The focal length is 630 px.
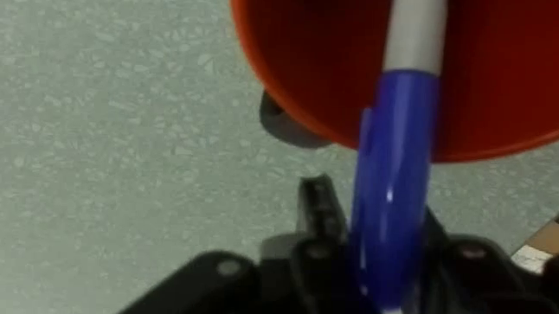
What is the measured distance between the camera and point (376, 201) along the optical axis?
0.135 m

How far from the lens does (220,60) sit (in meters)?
0.238

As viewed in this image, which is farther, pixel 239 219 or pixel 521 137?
pixel 239 219

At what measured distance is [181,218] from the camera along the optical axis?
0.308m

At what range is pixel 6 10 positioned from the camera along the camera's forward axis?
22.3cm

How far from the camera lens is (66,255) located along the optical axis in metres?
0.336

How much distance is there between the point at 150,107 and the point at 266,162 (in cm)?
5.6

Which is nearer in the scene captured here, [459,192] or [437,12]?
[437,12]

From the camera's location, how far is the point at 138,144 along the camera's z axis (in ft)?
0.889

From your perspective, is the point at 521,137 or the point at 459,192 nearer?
the point at 521,137

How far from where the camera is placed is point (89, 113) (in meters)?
0.259

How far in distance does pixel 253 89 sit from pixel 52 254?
0.534 ft

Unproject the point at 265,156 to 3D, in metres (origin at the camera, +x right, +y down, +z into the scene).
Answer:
(-0.006, 0.000, 0.274)

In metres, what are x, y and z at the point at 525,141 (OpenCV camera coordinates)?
(0.055, -0.004, 0.146)

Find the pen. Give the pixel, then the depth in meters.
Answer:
(414, 38), 0.134 meters

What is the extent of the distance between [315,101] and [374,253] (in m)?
0.035

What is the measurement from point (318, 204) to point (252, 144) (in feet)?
0.394

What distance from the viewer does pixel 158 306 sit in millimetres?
108
